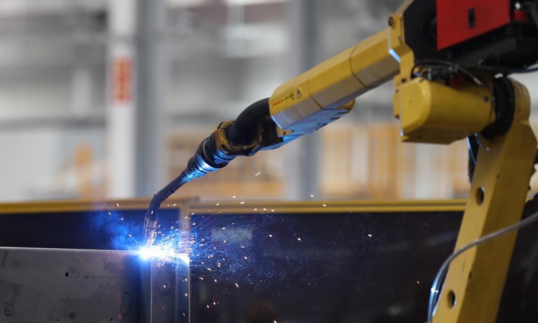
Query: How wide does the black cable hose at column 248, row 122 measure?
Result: Side to side, the width of the black cable hose at column 248, row 122 is about 0.3ft.
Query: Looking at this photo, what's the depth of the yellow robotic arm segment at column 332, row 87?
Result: In camera coordinates, the yellow robotic arm segment at column 332, row 87 has a depth of 10.5ft.
